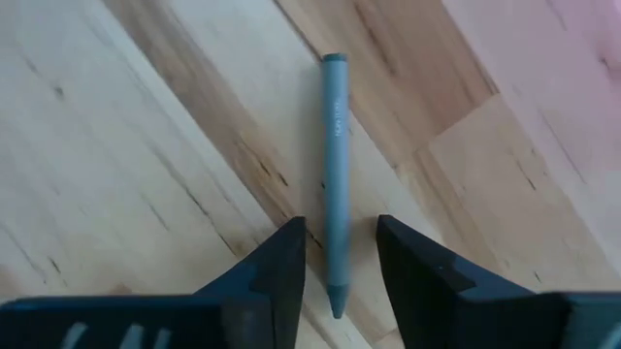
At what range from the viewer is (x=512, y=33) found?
0.100m

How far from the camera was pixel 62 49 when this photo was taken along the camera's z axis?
0.101 m

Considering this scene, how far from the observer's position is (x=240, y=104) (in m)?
0.103

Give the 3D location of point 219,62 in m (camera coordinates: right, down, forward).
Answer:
(-0.031, -0.037, 0.101)

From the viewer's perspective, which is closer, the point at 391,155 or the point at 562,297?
the point at 562,297

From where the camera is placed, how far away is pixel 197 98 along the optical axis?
10.3cm

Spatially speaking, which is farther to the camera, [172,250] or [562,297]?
[172,250]

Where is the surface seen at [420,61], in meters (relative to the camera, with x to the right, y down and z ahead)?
(0.034, -0.037, 0.101)

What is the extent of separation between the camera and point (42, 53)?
101 millimetres

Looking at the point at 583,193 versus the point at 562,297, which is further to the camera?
the point at 583,193

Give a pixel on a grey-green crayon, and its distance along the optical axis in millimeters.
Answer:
(334, 166), 99 millimeters

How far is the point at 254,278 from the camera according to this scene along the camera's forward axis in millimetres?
64

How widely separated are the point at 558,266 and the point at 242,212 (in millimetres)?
113

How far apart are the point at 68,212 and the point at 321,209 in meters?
0.088

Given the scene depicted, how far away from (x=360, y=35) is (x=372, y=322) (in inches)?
3.89

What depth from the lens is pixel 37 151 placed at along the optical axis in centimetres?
10.5

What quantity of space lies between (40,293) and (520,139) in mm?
176

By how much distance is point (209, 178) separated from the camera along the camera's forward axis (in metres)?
0.106
